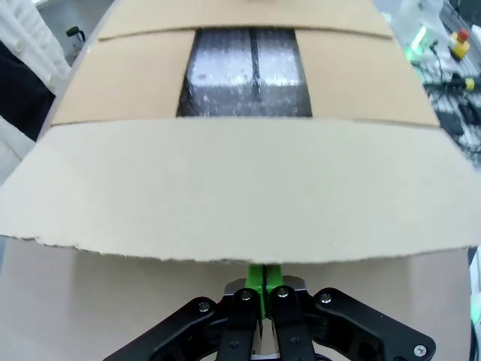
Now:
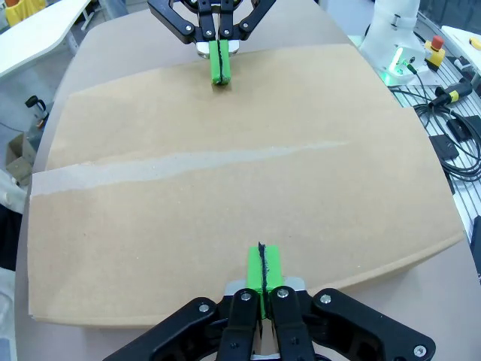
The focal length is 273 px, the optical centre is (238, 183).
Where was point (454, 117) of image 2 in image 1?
[466, 101]
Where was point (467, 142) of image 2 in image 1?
[476, 126]
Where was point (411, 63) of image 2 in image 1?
[434, 46]
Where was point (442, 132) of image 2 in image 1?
[452, 110]
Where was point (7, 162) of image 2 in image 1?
hidden
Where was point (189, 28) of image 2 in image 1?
out of view
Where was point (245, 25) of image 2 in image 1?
out of view
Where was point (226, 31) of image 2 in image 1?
out of view
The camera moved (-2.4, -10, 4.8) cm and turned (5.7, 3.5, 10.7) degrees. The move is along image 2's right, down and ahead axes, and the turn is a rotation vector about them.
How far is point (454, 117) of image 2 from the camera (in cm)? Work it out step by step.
Match in image 1: (466, 101)
Lens distortion: too large to triangulate
Estimated depth ≈ 53.0 cm
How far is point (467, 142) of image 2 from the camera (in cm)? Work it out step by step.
Match in image 1: (476, 126)
Lens distortion: too large to triangulate
Estimated depth ≈ 49.8 cm
